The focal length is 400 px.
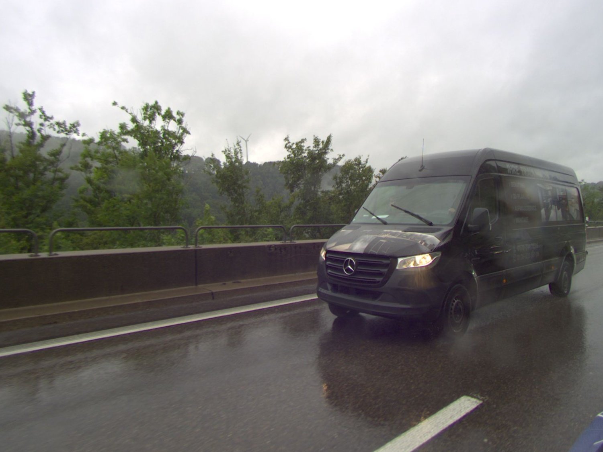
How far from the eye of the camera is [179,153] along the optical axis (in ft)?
67.5

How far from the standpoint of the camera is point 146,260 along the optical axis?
6.95m

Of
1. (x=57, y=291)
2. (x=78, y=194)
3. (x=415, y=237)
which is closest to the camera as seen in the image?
(x=415, y=237)

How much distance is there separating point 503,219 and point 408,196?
184 cm

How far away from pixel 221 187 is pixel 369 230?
12856mm

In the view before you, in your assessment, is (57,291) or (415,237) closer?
(415,237)

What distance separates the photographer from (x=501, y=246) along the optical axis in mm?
5823

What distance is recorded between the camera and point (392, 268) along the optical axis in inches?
195

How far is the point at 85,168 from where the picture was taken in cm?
1853

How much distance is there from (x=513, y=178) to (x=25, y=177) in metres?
17.0

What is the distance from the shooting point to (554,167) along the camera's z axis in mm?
7550

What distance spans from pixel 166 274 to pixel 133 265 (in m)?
0.61

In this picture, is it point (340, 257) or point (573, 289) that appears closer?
point (340, 257)

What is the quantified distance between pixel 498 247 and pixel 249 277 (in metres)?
4.78

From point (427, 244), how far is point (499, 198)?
195 centimetres

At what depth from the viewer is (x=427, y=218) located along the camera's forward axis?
5.10 m

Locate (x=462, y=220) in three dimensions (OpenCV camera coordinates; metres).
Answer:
(2.09, -0.07, 5.26)

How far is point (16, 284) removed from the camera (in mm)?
5675

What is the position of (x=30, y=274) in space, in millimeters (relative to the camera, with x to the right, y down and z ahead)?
(-4031, 693, 5833)

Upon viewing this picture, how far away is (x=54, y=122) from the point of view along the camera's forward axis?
17.0m

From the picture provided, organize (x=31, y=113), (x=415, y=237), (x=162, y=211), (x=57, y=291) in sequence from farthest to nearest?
(x=31, y=113)
(x=162, y=211)
(x=57, y=291)
(x=415, y=237)

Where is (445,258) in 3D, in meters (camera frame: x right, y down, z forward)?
(1.73, 0.38, 4.88)

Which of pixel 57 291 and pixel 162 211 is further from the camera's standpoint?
pixel 162 211
